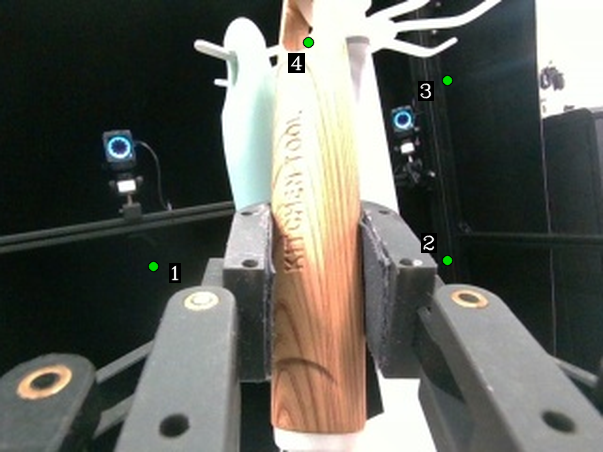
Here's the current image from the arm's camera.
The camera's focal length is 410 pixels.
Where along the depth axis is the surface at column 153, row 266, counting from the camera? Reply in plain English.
Depth: 114.9cm.

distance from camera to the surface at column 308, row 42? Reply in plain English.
The camera is 12.7cm from the surface at column 308, row 42.

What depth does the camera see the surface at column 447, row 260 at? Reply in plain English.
140.1cm or so.

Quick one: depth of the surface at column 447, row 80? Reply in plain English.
135.5cm.

